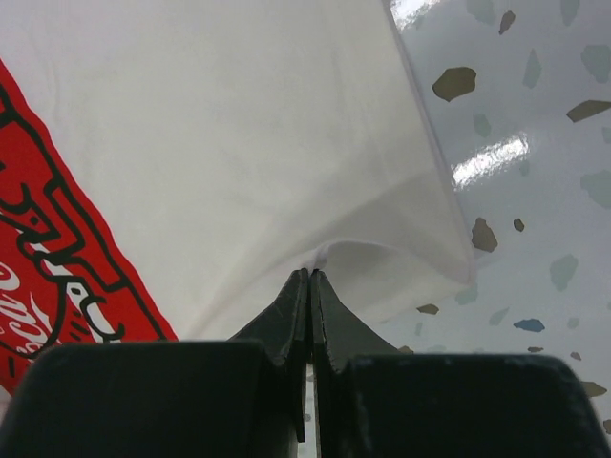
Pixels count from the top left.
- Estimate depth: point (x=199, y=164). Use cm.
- Approximately 22.4 cm.
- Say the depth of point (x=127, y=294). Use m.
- I'd estimate 0.284 m.
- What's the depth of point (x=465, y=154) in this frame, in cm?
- Maybe 18.5 cm.
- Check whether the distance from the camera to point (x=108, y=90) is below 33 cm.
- Yes.
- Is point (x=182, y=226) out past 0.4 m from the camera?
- No.
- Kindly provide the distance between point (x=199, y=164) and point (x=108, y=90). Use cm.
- Around 6.8 cm.
